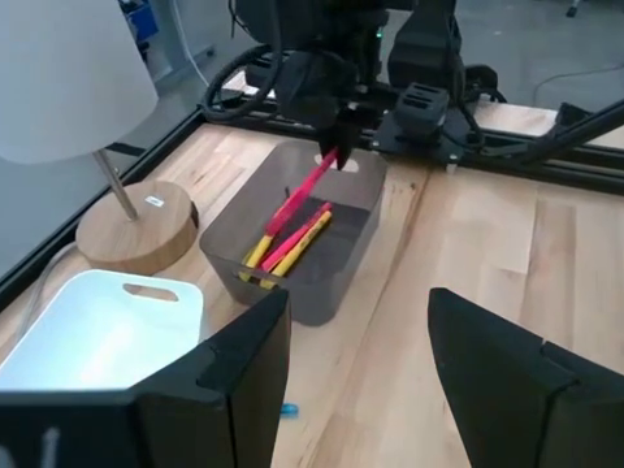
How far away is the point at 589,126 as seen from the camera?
489 millimetres

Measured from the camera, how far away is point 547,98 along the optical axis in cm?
236.6

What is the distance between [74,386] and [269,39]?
0.35 m

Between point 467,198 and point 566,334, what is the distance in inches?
8.14

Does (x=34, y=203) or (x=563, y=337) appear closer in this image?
(x=563, y=337)

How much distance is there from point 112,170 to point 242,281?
197 millimetres

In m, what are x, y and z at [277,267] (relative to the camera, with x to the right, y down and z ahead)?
(-0.038, 0.037, 0.468)

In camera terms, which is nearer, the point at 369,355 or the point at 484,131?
the point at 369,355

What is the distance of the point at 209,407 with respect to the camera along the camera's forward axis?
5.1cm

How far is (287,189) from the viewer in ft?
1.80

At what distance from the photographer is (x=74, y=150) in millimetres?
375

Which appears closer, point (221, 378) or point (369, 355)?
point (221, 378)

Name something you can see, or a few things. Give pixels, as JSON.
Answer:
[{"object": "held marker", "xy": [295, 199]}]

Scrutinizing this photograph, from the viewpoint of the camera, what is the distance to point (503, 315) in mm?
412

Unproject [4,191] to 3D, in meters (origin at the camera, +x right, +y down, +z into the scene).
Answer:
(-1.569, -0.215, 2.177)

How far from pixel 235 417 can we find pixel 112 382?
39.6cm

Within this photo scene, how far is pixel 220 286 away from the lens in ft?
1.54

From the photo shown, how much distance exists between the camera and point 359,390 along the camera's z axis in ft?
1.23
